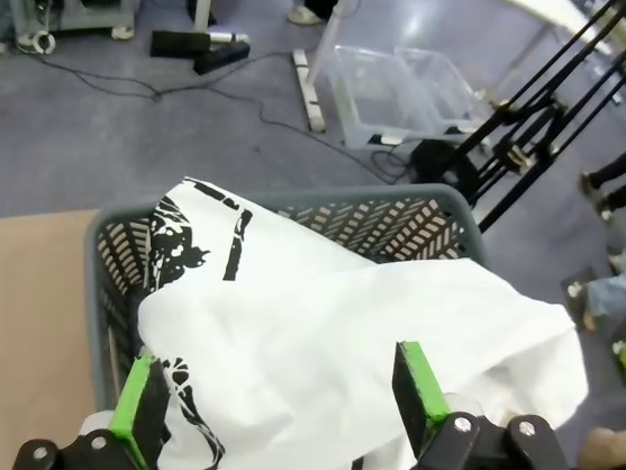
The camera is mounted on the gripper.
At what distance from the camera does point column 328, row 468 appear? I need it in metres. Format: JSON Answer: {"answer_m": 0.17}
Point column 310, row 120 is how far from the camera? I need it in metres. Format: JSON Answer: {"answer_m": 1.69}
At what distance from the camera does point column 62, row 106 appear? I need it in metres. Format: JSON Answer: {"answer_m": 1.40}
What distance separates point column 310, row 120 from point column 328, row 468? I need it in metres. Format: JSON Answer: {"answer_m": 1.63}
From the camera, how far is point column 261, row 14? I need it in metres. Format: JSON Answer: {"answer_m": 2.00}
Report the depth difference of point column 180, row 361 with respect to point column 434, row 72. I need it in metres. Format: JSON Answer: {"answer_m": -1.85}
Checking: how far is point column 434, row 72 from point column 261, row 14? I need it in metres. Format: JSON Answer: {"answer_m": 0.99}
